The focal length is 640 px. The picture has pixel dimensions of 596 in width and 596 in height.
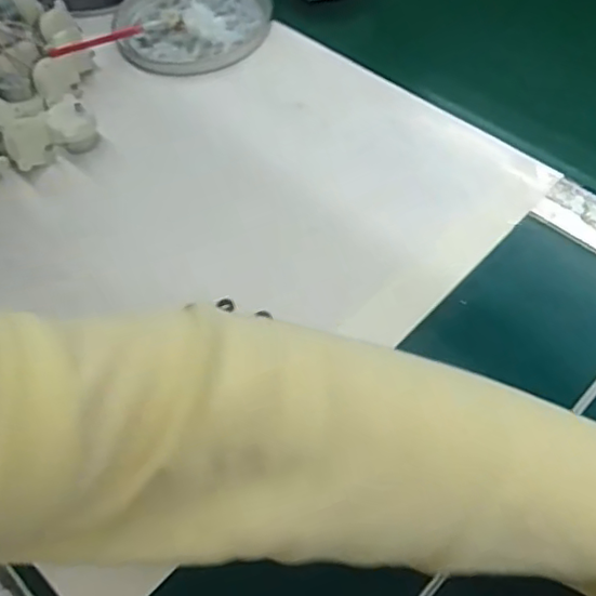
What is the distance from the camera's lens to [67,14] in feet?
1.738

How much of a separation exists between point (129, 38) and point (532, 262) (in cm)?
36.4

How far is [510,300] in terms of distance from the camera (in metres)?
0.365

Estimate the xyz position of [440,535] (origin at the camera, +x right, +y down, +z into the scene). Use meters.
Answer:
(0.050, 0.082, 0.212)

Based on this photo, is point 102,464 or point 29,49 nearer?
point 102,464

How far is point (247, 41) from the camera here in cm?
52.4

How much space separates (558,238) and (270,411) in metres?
0.256

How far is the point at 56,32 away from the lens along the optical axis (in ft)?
1.665

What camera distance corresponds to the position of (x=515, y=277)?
1.224 ft

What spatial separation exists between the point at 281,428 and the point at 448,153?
30.6 centimetres

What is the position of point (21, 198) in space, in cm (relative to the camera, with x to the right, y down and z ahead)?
(-19.2, -6.9, 47.0)

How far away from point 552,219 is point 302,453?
0.267 metres

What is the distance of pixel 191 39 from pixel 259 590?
0.433 m

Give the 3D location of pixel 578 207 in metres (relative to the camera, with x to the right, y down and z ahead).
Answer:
(0.182, -0.058, 0.399)

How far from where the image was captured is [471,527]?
20.9 cm

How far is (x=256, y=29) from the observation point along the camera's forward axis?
0.533 m

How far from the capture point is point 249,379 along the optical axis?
0.211 meters

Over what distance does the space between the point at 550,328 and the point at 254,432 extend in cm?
21.7

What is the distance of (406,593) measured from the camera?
0.917 feet
